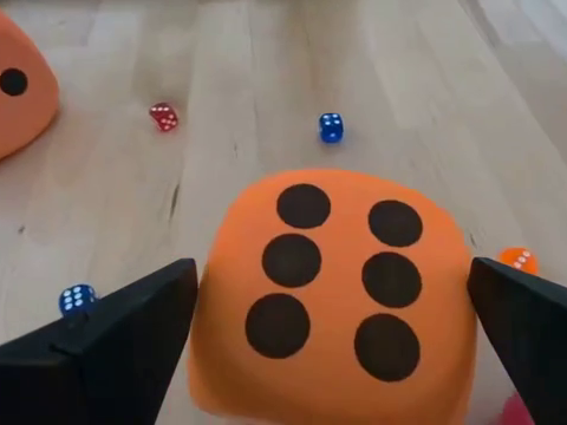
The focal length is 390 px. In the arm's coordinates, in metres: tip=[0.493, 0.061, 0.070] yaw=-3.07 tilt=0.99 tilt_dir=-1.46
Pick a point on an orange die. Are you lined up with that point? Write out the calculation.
Orange die: at (332, 294)
Going straight down, the gripper lands at: (338, 275)
Gap right in the image ≈ -0.003 m
Gap up in the image ≈ -0.008 m
Image right, in the arm's axes = (cos(yaw), sin(yaw)) = (cos(-3.07), sin(-3.07)) = (-0.997, -0.072)
Image up, in the arm's axes = (-sin(yaw), cos(yaw)) = (0.072, -0.997)
Move = gap right · image right + gap up · image up = -0.003 · (-0.997, -0.072) + (-0.008) · (0.072, -0.997) = (0.002, 0.008) m
New position = tip + move = (0.493, 0.061) + (0.002, 0.008) = (0.495, 0.069) m
Distance to move = √(0.002² + 0.008²) = 0.008 m
Lined up (within 0.02 m)? 0.008 < 0.02, so yes
